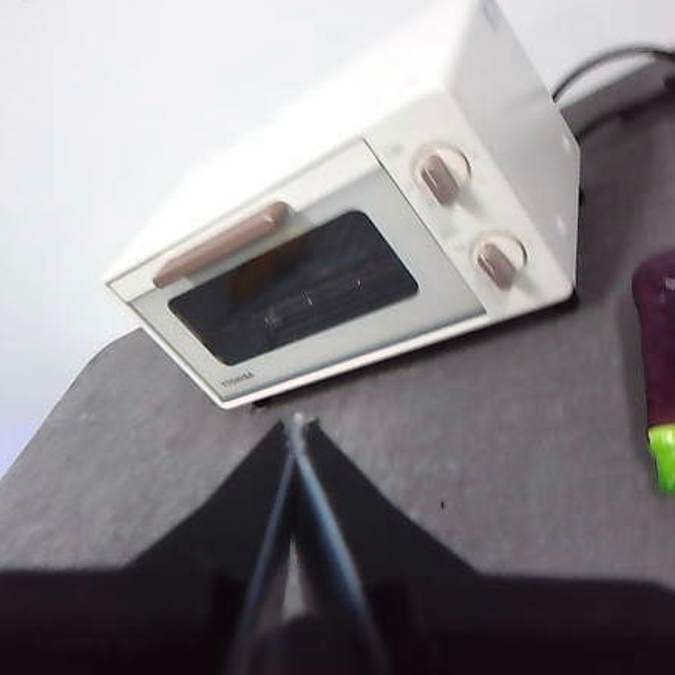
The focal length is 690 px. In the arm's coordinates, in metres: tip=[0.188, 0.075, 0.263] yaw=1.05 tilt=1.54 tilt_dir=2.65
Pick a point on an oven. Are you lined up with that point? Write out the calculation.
Oven: at (366, 229)
Spot straight below the gripper: below the image
Offset right in the image ≈ -0.001 m
Offset up in the image ≈ 0.364 m
Image right, in the arm's axes = (cos(yaw), sin(yaw)) = (cos(1.05), sin(1.05)) = (0.498, 0.867)
Image up, in the arm's axes = (-sin(yaw), cos(yaw)) = (-0.867, 0.498)
Move = offset right × image right + offset up × image up = -0.001 × (0.498, 0.867) + 0.364 × (-0.867, 0.498) = (-0.316, 0.180) m
New position = tip + move = (0.188, 0.075) + (-0.316, 0.180) = (-0.128, 0.255) m
Distance to move = √((-0.316)² + 0.180²) = 0.364 m
Lined up (within 0.02 m)? 0.364 ≥ 0.02, so no
